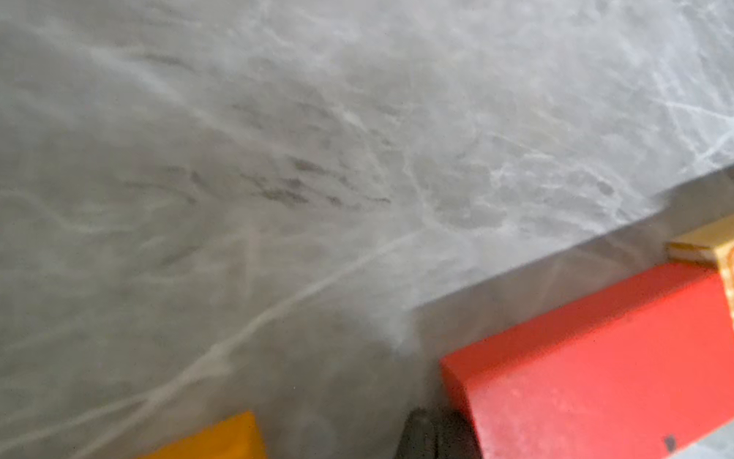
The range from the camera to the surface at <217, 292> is 96 millimetres.
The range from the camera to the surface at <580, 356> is 92 millimetres.
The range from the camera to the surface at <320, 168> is 97 millimetres.
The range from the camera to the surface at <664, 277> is 102 millimetres.
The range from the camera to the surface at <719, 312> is 97 millimetres.
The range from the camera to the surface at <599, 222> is 107 millimetres.
